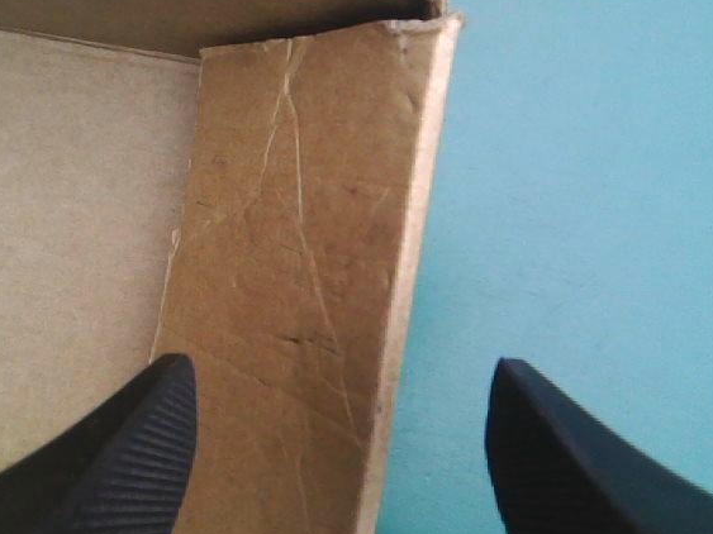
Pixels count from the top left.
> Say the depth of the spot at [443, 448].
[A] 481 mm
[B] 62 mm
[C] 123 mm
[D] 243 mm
[D] 243 mm
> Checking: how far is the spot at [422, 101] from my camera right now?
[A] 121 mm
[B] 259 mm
[A] 121 mm
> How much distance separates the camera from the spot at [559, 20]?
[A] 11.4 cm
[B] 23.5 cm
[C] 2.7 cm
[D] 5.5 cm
[B] 23.5 cm
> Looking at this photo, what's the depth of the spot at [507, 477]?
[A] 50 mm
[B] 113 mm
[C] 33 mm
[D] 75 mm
[B] 113 mm
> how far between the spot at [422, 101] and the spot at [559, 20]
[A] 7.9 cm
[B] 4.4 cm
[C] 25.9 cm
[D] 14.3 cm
[D] 14.3 cm
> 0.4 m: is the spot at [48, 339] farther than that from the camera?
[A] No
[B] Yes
[A] No
